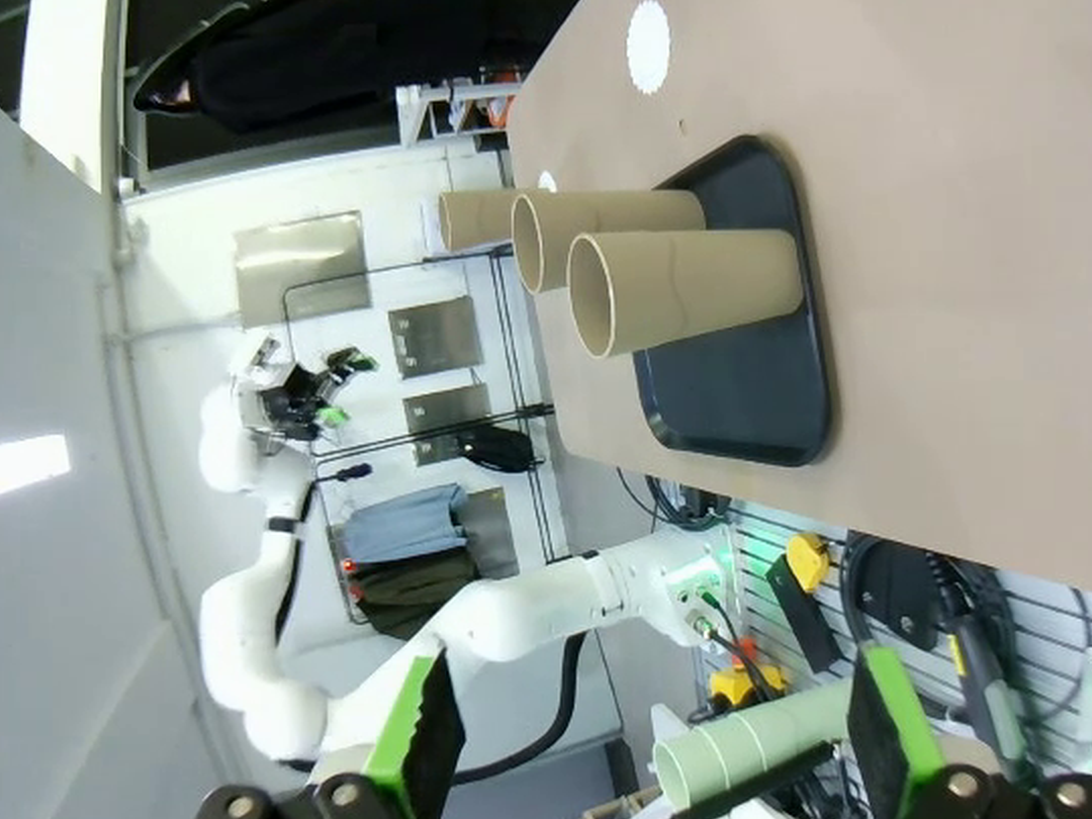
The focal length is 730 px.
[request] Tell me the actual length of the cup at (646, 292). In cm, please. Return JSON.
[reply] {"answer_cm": 16.7}
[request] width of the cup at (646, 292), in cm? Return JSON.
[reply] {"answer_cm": 7.2}
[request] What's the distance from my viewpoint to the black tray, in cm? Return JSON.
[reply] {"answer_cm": 64.6}
